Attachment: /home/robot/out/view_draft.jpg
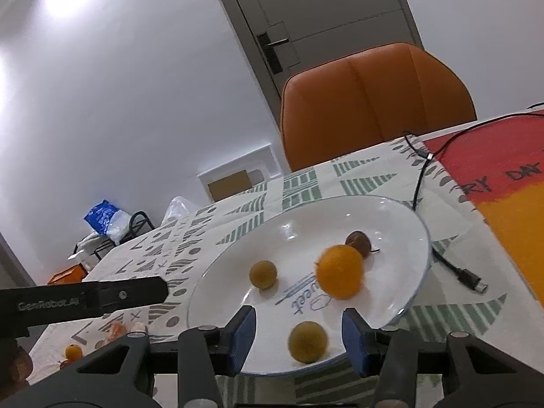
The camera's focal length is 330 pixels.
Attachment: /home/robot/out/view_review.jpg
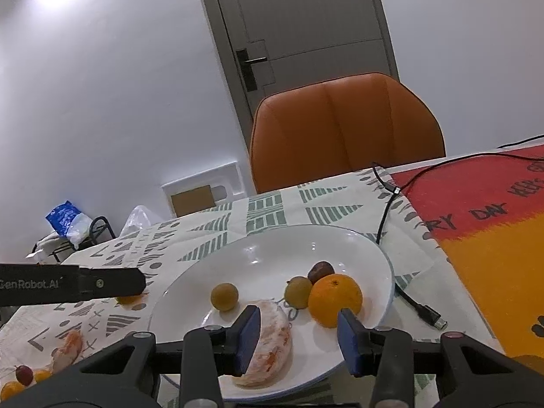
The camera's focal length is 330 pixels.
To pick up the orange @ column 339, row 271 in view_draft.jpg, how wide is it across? Looks like 36 mm.
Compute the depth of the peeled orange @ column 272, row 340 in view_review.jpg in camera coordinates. Around 222 mm.
